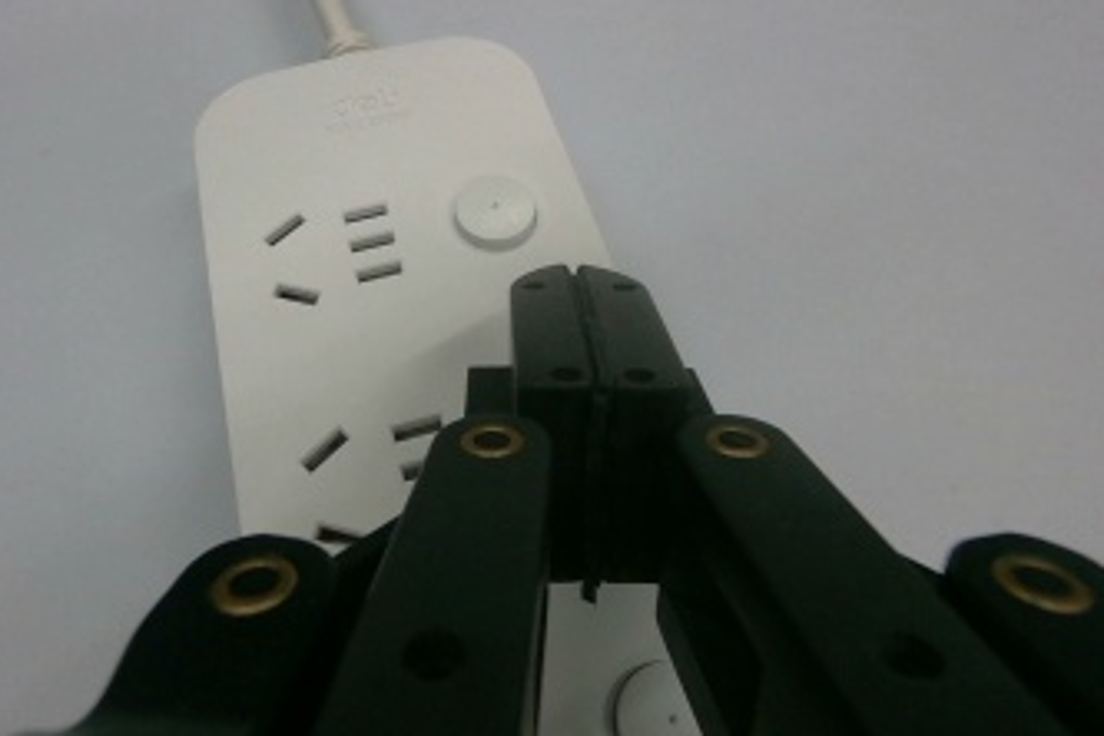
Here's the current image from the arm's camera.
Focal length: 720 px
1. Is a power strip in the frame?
yes
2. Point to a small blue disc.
I don't see a small blue disc.
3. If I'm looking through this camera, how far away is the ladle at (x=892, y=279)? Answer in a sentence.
I can't find the ladle in this picture.
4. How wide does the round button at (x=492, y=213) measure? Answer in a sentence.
A gripper closing on the round button at (x=492, y=213) needs an opening of about 1.5 centimetres.
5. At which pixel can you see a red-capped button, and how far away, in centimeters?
This photo doesn't show any red-capped button.
